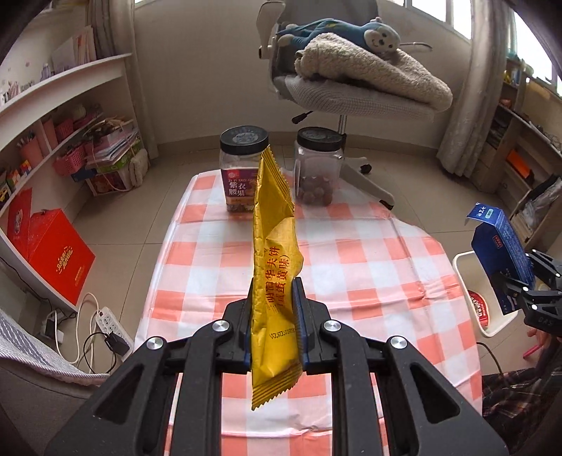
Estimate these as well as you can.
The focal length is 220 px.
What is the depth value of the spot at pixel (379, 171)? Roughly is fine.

110 centimetres

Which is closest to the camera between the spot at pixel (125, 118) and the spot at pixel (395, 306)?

the spot at pixel (395, 306)

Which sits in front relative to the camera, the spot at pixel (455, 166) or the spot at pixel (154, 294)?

the spot at pixel (154, 294)

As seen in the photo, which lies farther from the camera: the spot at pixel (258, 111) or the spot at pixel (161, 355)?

the spot at pixel (258, 111)

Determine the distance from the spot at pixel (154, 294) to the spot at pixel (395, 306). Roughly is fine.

42 centimetres

